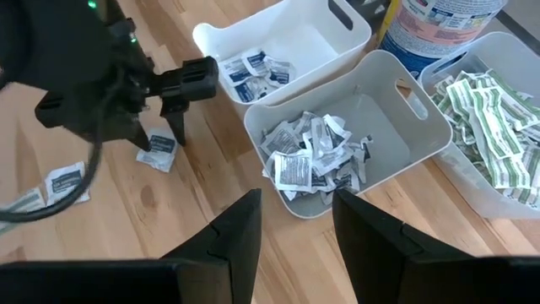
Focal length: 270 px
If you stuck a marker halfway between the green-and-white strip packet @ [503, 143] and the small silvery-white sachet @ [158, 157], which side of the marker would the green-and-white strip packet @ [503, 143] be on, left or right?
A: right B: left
A

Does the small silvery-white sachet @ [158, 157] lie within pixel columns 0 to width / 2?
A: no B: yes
B

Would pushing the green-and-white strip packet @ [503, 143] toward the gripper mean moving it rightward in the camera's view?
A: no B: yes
A

